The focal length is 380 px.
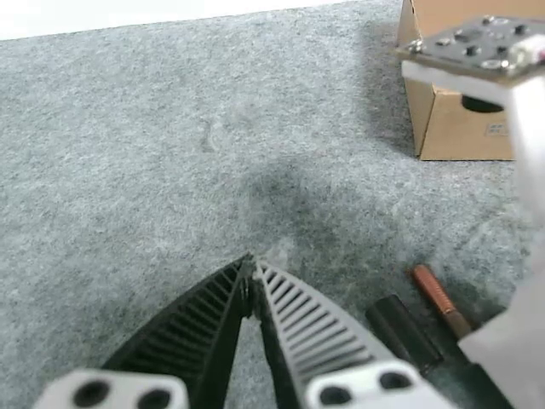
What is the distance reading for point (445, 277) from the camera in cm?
19.5

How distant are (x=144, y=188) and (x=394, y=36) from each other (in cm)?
25.4

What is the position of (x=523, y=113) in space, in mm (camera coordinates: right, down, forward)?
(68, -25, 104)

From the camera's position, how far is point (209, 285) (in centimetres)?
11.9

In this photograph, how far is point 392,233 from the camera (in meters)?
0.21

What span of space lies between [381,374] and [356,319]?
11.6cm

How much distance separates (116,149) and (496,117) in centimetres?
25.6

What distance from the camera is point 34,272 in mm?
232

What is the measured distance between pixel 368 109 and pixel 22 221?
25.4 centimetres

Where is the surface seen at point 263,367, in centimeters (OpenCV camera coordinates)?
(-0.4, 7.6, 17.9)

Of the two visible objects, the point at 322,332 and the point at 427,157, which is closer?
the point at 322,332

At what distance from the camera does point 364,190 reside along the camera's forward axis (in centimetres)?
23.5

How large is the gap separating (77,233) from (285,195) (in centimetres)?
13.5

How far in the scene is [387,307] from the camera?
0.581ft

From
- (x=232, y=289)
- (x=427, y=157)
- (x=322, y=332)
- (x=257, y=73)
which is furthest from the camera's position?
(x=257, y=73)

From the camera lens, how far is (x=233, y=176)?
0.26 metres

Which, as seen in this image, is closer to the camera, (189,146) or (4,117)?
(189,146)

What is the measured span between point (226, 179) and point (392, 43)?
0.20m

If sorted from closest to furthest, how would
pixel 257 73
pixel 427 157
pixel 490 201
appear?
pixel 490 201 < pixel 427 157 < pixel 257 73

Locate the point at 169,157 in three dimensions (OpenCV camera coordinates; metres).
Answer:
(-0.076, -0.035, 0.280)

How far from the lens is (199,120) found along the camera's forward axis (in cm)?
30.3

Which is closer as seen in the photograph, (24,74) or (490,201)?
(490,201)

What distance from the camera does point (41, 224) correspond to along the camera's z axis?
0.838 ft
